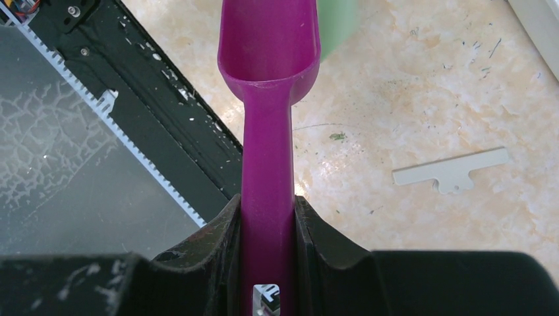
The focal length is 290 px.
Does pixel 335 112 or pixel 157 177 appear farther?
pixel 157 177

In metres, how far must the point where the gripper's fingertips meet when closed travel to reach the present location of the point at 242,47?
0.090

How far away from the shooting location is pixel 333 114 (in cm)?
38.7

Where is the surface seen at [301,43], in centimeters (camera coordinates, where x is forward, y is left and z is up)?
(16.2, -1.2, 6.7)

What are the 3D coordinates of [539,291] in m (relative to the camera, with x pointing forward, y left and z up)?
(0.031, -0.029, -0.015)

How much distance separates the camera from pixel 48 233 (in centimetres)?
46.2

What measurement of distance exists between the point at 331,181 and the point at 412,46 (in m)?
0.205

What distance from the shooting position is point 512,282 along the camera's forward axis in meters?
0.032

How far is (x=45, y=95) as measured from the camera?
40.7 centimetres

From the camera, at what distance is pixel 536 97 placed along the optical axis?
360 millimetres

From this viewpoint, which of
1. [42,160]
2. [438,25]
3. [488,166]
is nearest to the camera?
[438,25]

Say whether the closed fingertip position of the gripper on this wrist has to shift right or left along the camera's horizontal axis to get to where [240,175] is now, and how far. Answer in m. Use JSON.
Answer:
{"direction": "left", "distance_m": 0.052}

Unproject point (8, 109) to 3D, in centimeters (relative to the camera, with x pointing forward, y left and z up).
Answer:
(41.7, 40.0, 7.5)

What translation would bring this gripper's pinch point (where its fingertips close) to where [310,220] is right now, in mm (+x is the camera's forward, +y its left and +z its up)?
(-44, -15, -2)

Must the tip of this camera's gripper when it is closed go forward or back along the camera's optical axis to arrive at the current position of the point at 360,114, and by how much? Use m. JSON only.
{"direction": "forward", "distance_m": 0.234}

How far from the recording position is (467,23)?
13.62 inches

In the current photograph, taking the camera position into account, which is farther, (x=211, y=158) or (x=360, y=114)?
(x=211, y=158)

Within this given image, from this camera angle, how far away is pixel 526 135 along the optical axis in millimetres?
372

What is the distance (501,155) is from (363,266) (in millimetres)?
441

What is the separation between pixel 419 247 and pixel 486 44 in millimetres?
287

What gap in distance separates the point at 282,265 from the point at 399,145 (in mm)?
329

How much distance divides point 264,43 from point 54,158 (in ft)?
1.408

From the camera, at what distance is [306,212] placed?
0.374 ft

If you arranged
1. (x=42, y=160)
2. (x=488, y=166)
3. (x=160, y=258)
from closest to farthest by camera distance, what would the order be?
(x=160, y=258) < (x=488, y=166) < (x=42, y=160)

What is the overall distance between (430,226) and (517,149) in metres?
0.152

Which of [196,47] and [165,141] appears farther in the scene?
[165,141]

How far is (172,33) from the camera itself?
37.9 centimetres
